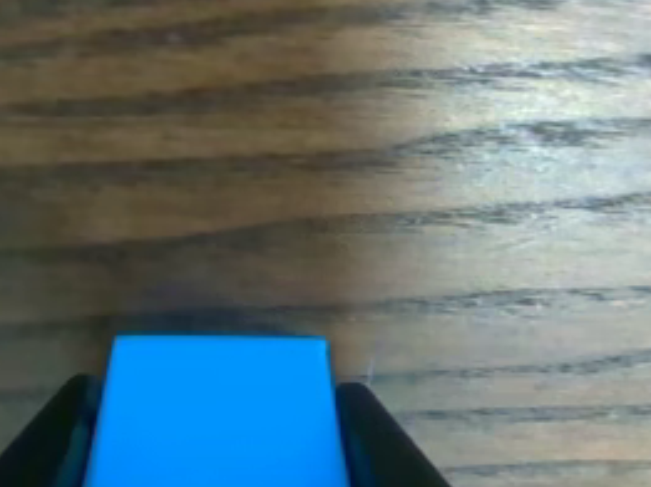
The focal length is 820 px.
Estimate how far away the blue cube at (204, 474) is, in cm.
7.6
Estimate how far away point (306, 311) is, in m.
0.096
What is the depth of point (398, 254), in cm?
9.3
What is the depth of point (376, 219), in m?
0.091
